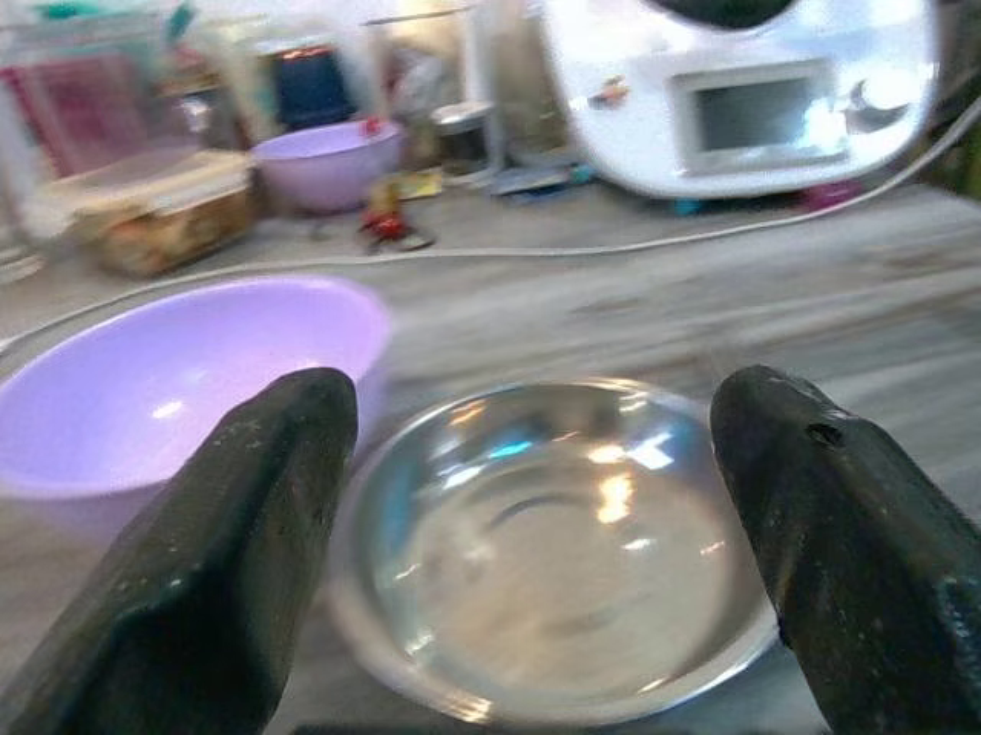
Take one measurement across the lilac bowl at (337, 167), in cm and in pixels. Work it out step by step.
Real size ≈ 12.1 cm
Edge pixels: (269, 181), (398, 156)
Apparent size = √((398 - 269)² + (181 - 156)²) = 131 px
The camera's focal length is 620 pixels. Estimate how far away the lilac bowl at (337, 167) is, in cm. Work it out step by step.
Depth = focal length × real size / apparent size = 620 × 12.1 / 131 = 57.3 cm
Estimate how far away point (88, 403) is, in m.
0.25
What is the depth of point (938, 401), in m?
0.27
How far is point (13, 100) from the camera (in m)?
0.55
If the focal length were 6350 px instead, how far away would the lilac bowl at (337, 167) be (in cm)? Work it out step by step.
Depth = focal length × real size / apparent size = 6350 × 12.1 / 131 = 586.5 cm
